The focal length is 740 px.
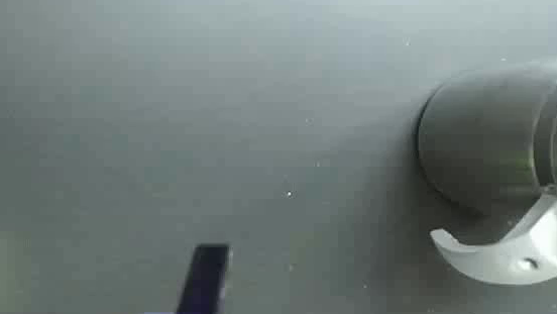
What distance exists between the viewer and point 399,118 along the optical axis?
51.6 cm

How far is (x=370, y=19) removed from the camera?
51.2 cm

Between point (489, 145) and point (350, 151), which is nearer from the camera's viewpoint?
point (489, 145)

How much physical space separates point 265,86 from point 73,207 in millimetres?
157

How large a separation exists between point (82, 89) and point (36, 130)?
0.042 m

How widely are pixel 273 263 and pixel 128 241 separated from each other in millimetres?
102

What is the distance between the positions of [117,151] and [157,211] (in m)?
0.049

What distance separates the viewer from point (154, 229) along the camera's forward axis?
1.689 feet

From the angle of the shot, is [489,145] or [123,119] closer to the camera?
[489,145]

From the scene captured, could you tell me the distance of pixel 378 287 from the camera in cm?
52.1

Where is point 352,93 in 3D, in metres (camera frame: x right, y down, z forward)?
(0.051, -0.044, 0.514)

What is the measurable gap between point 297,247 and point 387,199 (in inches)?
2.85

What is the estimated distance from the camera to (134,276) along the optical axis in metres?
0.516

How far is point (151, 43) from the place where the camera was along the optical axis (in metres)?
0.509

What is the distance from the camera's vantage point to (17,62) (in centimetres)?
50.7

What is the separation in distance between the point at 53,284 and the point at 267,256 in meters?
0.150

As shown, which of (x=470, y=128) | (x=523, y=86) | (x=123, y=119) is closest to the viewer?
(x=523, y=86)

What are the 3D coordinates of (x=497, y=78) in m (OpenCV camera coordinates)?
(0.121, -0.043, 0.408)

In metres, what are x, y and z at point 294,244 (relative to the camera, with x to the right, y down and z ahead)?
(0.011, 0.062, 0.518)

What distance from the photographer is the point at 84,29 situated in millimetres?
507

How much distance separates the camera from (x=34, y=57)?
0.507 metres

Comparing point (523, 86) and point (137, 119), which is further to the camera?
point (137, 119)

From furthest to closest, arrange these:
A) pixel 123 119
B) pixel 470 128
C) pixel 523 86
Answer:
pixel 123 119 → pixel 470 128 → pixel 523 86
